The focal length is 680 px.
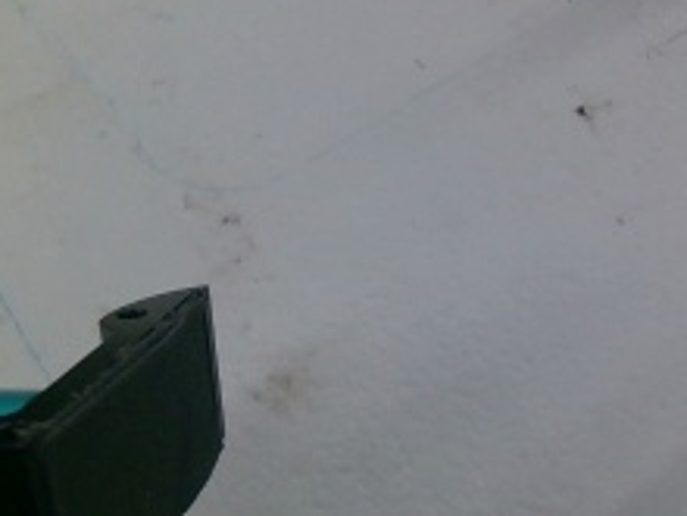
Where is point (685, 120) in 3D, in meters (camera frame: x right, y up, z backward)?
(0.109, 0.044, -0.205)

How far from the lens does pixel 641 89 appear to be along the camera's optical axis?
0.215 meters

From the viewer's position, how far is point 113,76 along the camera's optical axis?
24.6 centimetres

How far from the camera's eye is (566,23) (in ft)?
0.776

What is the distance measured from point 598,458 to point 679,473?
1.9 centimetres

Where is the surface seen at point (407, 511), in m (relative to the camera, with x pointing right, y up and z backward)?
(0.015, -0.057, -0.151)

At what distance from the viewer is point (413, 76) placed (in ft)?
0.753

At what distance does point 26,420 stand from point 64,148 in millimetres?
179

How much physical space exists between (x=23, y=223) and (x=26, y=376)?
5.1cm

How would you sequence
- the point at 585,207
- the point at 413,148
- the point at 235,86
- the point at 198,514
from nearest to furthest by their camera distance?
the point at 198,514
the point at 585,207
the point at 413,148
the point at 235,86

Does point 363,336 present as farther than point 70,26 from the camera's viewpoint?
No

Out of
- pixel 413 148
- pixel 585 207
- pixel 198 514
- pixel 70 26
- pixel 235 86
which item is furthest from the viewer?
pixel 70 26

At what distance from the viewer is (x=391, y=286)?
0.185 m

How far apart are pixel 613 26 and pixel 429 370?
148 mm

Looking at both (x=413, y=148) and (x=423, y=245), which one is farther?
(x=413, y=148)

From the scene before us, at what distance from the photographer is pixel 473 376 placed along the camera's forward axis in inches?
6.58

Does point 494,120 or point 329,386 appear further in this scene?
point 494,120

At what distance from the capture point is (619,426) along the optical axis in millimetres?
154

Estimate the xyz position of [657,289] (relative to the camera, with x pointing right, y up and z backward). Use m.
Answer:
(0.085, -0.008, -0.173)

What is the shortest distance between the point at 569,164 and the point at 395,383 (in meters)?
0.088

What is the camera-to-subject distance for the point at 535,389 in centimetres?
16.3

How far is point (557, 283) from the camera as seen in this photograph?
0.178 m

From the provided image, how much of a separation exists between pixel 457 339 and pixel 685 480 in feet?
0.211
